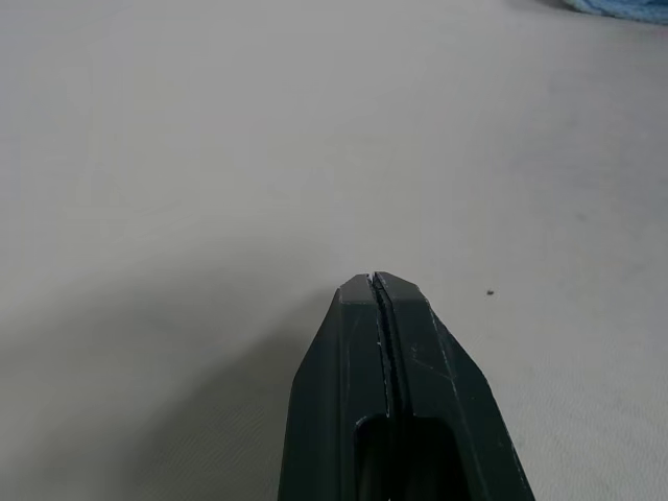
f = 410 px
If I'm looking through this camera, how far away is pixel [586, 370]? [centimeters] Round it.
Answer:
10 cm.
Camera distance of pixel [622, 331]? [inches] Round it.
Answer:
4 in.
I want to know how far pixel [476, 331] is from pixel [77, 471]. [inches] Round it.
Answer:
4 in.
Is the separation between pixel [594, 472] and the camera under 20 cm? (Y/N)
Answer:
Y.
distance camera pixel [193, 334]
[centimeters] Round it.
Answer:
10 cm.
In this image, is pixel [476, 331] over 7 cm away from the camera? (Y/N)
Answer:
Y.
